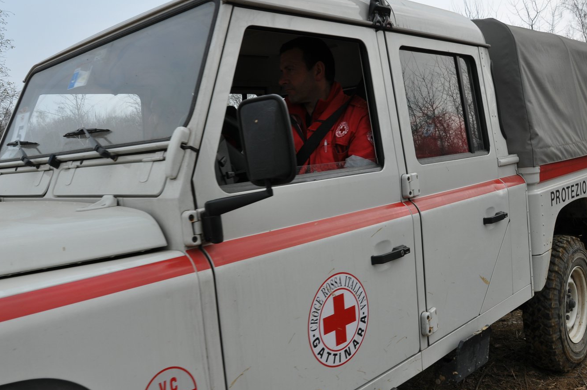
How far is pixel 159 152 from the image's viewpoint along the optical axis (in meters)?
1.65

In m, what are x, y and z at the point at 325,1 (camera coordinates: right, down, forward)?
(0.13, -0.79, 1.98)

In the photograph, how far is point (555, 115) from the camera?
3344 mm

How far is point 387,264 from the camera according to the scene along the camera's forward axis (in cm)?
210

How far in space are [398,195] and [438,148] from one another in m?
0.49

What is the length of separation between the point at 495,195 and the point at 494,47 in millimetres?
1053

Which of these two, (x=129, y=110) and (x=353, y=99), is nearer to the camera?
(x=129, y=110)

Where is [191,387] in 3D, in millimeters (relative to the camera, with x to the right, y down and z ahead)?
(-299, 563, 1453)

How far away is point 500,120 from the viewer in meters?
3.10

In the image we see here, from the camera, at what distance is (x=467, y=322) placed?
8.51 feet

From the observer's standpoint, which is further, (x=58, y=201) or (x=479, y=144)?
(x=479, y=144)

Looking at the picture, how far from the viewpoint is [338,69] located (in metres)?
2.70

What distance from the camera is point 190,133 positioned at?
60.9 inches

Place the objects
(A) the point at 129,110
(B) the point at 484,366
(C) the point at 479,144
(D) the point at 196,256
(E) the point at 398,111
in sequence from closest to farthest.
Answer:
(D) the point at 196,256, (A) the point at 129,110, (E) the point at 398,111, (C) the point at 479,144, (B) the point at 484,366

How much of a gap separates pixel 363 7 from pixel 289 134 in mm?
1071

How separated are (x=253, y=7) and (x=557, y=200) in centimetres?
256

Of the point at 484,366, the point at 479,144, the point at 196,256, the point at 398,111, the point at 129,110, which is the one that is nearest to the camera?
the point at 196,256

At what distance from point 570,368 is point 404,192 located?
2.37 metres

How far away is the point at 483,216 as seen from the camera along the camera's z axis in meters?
2.67

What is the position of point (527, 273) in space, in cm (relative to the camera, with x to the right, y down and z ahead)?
(147, 49, 310)

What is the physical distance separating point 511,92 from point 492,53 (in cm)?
30

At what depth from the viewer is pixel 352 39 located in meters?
2.11

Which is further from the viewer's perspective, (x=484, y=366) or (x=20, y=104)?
(x=484, y=366)
